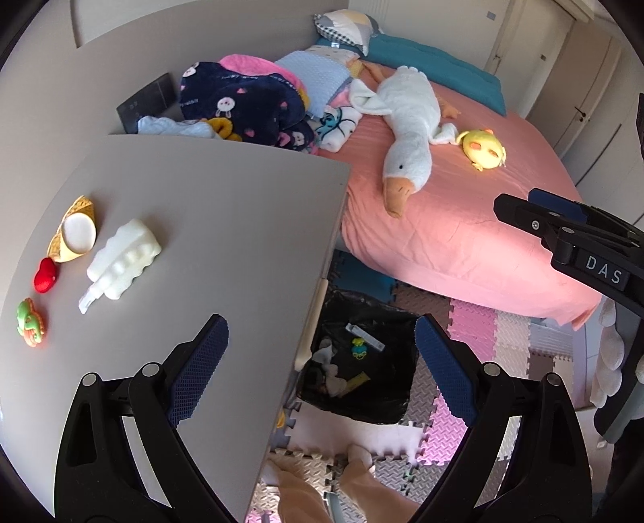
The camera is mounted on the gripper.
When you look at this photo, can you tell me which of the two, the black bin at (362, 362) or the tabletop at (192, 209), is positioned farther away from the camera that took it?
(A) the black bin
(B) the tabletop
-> A
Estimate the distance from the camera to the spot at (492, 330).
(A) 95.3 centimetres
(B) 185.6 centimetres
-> A
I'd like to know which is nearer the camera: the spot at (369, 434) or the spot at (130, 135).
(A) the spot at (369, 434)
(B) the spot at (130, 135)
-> B
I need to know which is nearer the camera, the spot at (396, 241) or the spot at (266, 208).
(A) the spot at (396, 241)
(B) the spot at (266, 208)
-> B
